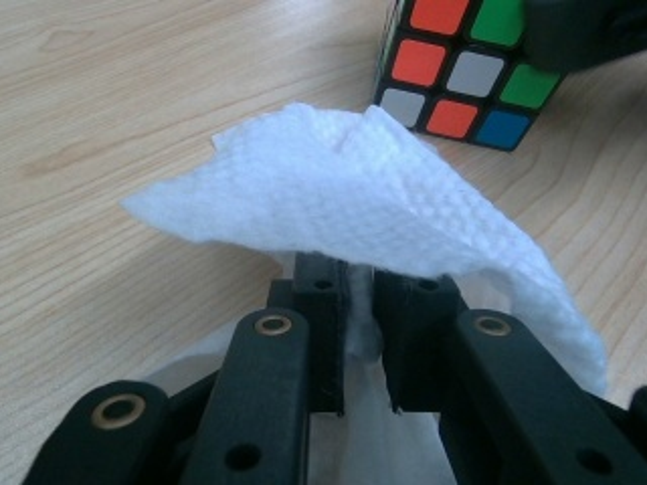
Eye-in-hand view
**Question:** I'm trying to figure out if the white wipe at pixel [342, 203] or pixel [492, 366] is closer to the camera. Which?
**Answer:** That's pixel [492, 366].

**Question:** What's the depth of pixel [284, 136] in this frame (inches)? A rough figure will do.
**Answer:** It's about 4in away.

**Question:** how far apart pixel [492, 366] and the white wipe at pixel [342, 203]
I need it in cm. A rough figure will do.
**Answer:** ~4cm

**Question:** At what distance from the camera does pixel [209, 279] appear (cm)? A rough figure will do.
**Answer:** That's 12cm.

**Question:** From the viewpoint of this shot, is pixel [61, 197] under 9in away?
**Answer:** Yes

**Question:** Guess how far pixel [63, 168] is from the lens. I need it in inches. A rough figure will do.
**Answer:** It's 5in away.

